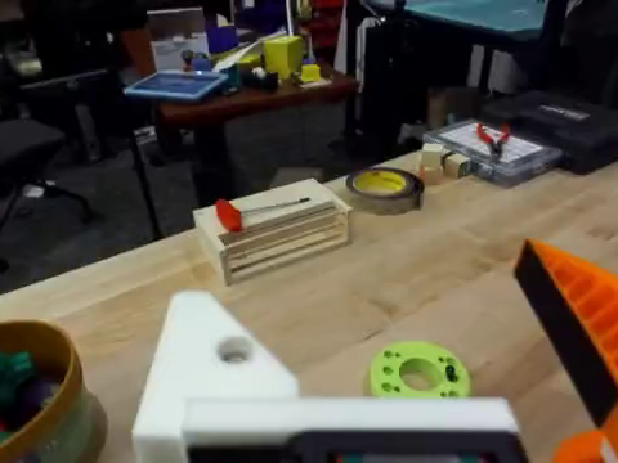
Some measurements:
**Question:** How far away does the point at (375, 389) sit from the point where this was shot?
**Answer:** 16.4 in.

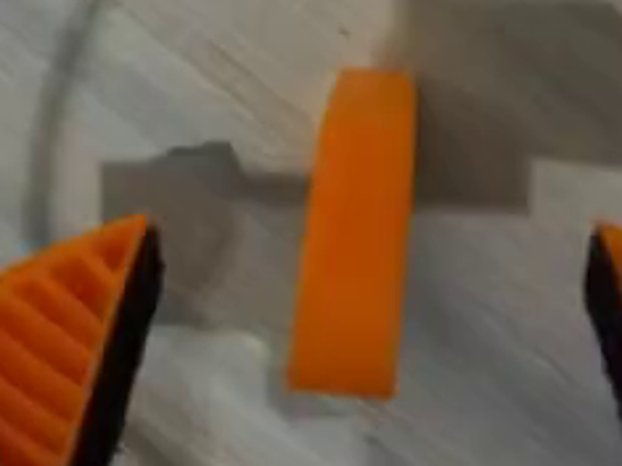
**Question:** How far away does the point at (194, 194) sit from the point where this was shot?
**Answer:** 10.1 in.

